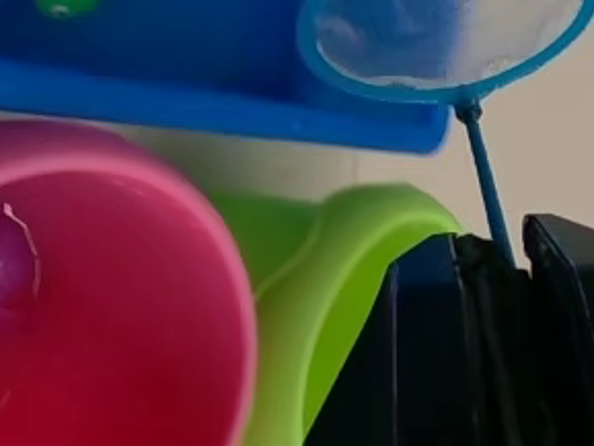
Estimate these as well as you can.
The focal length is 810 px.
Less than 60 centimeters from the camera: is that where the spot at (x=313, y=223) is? yes
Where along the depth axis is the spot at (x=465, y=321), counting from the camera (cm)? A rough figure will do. 7 centimeters
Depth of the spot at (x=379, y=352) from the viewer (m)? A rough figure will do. 0.07 meters
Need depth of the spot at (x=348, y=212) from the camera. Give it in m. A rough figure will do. 0.24 meters
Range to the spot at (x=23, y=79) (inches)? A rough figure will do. 7 inches
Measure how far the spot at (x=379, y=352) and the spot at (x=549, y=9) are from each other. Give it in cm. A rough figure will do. 14 centimeters
